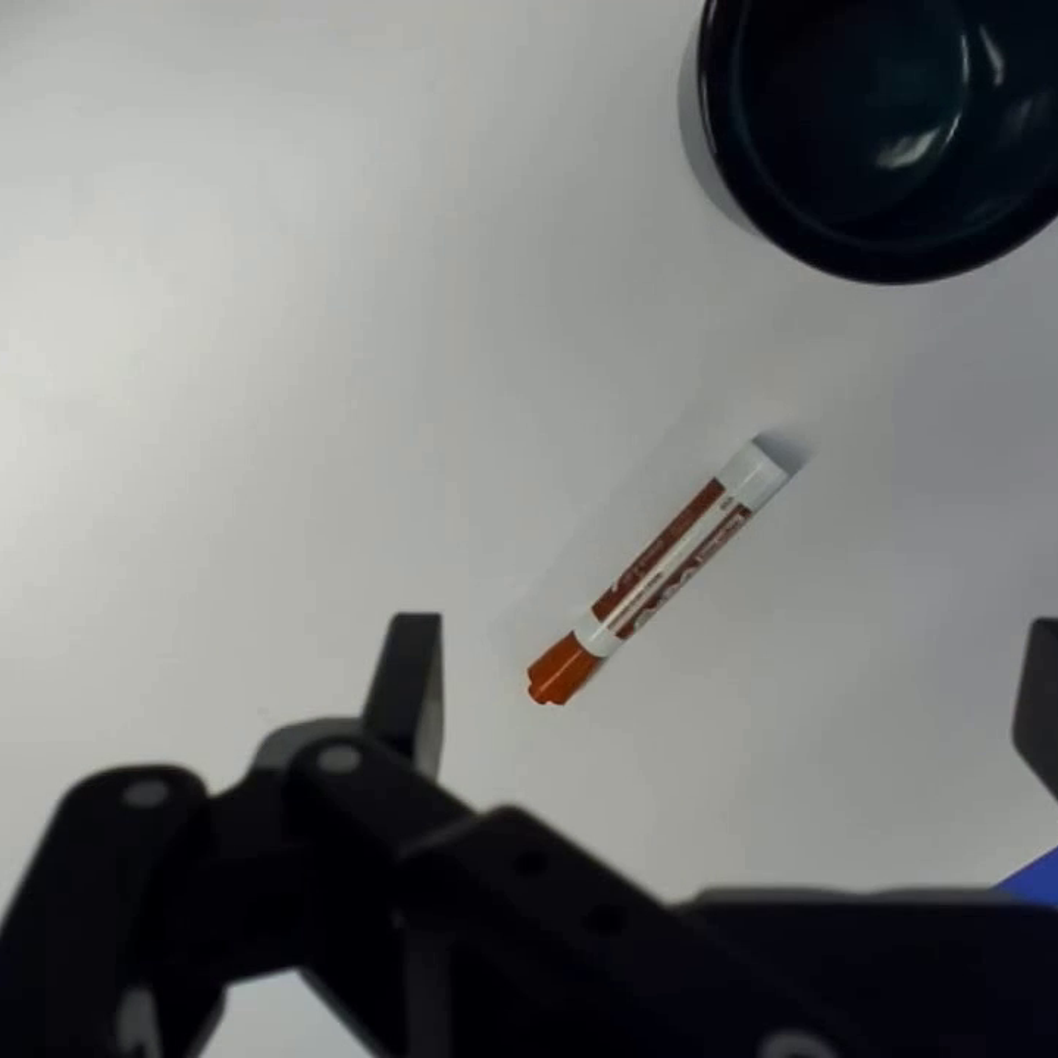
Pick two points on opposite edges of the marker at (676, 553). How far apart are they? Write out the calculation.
True size ≈ 12.3 cm
Endpoints: (535, 699), (771, 457)
Size in the image = √((771 - 535)² + (699 - 457)²) = 338 px
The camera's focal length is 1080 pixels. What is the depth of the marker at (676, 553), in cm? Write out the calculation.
Depth = focal length · true size / size in the image = 1080 · 12.3 / 338 = 39.3 cm
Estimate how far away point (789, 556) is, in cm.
38.7
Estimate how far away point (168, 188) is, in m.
0.361
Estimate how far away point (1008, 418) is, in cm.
37.0
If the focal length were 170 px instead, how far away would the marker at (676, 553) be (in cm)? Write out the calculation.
Depth = focal length · true size / size in the image = 170 · 12.3 / 338 = 6.2 cm
